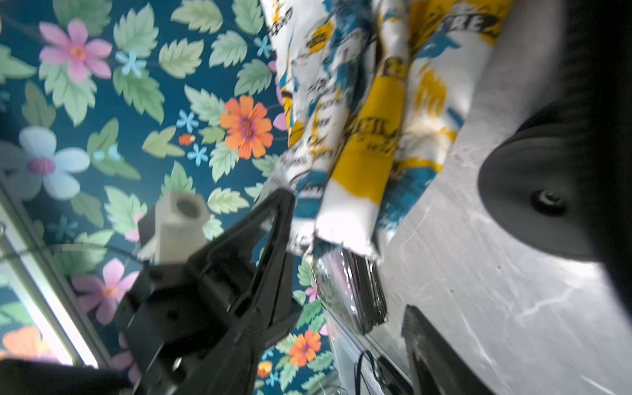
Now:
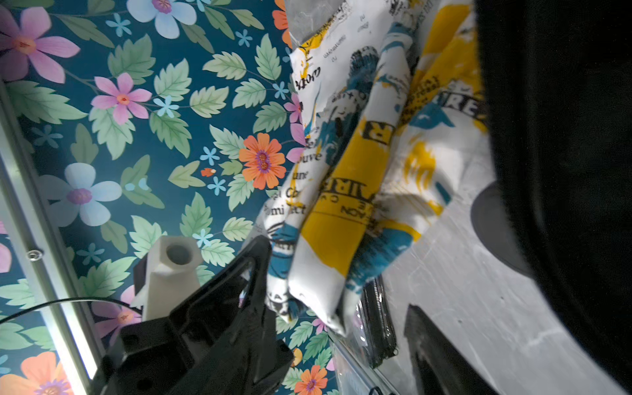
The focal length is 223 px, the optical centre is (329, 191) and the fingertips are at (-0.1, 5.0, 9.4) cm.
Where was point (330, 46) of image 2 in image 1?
out of view
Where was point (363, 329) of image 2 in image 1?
[353, 298]
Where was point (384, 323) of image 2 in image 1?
[374, 292]
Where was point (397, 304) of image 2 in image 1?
[388, 274]
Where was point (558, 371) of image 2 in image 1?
[552, 339]
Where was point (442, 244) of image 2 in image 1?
[437, 211]
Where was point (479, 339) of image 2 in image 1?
[471, 308]
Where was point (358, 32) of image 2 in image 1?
out of view
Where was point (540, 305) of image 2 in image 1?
[540, 274]
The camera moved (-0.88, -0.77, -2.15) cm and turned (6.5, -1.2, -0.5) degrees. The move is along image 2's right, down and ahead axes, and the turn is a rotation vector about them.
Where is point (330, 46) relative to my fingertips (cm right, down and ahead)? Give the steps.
In image 1: out of view, so can't triangulate
Depth by eye ≈ 24.8 cm
Right of the camera ≈ 0.1 cm
Down from the camera ≈ -15.2 cm
From the fingertips = (right, down, depth) - fingertips = (0.1, -15.2, 24.8) - (-0.1, 5.0, 9.4) = (0.2, -20.2, 15.4) cm
Between the fingers? no
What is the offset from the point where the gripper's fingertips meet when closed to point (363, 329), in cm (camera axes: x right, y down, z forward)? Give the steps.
In image 1: (353, 298)
Lens distortion: small
Without the rotation = (353, 298) rotated by (-6.5, 1.2, 0.5) degrees = (358, 332)
Shift in x = 358 - 363 = -5 px, too small to triangulate
Depth by eye ≈ 30.2 cm
Right of the camera ≈ 4.6 cm
Down from the camera ≈ 17.6 cm
From the fingertips = (right, down, depth) - fingertips = (4.6, 17.6, 30.2) - (-0.1, 5.0, 9.4) = (4.7, 12.6, 20.8) cm
Between the fingers? no
